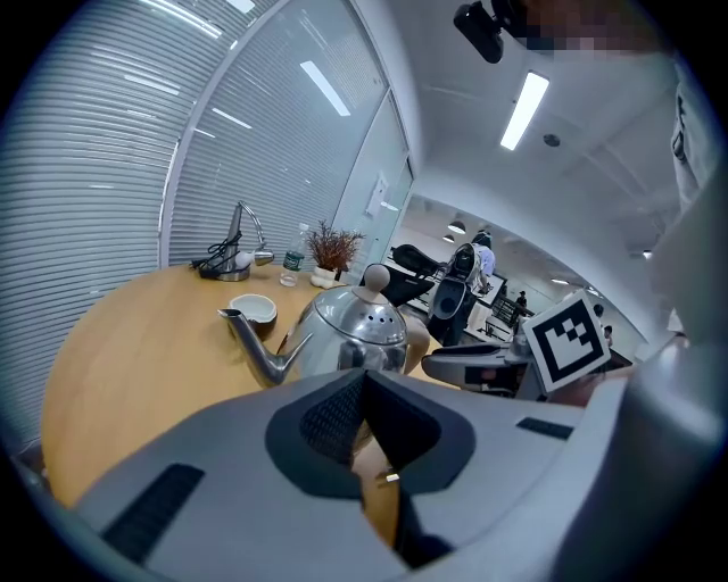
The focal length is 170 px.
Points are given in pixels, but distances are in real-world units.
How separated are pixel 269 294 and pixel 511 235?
13.079ft

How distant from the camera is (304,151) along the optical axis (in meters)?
0.755

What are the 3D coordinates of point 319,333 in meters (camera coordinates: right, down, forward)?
(-0.036, 0.035, 0.131)

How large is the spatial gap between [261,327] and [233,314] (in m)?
0.192

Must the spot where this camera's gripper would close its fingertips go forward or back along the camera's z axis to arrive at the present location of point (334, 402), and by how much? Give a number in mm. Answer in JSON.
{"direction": "back", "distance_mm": 36}

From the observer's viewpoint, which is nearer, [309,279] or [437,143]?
[309,279]

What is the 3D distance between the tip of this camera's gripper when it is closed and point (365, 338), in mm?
25

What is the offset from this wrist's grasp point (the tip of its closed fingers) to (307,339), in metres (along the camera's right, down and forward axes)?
(-0.054, -0.012, 0.024)

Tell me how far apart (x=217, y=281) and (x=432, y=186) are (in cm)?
351.2

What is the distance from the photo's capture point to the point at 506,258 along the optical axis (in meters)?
3.426

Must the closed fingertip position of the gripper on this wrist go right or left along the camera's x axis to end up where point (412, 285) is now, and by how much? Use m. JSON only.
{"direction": "right", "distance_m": 0.286}

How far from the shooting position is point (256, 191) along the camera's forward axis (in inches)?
25.82

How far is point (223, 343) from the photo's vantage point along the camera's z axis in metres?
0.260

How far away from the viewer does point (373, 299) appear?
14.9 cm

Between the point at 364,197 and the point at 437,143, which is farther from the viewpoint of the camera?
the point at 437,143

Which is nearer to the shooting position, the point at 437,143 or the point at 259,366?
the point at 259,366

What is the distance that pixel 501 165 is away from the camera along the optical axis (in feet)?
7.474

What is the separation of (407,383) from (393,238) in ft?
10.645

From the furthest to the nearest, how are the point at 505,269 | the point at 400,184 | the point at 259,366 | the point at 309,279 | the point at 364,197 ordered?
1. the point at 505,269
2. the point at 400,184
3. the point at 364,197
4. the point at 309,279
5. the point at 259,366

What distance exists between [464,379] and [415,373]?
25.4cm

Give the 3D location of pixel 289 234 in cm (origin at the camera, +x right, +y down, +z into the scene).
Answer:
(-45.4, -33.4, 97.2)

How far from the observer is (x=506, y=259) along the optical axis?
11.269ft

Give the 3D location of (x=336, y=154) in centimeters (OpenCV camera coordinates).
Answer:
(-18.6, -90.0, 96.0)

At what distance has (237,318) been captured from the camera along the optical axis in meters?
0.114

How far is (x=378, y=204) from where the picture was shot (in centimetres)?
194.2

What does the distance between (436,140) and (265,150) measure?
3.492 meters

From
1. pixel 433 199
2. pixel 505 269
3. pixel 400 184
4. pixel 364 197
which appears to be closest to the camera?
pixel 364 197
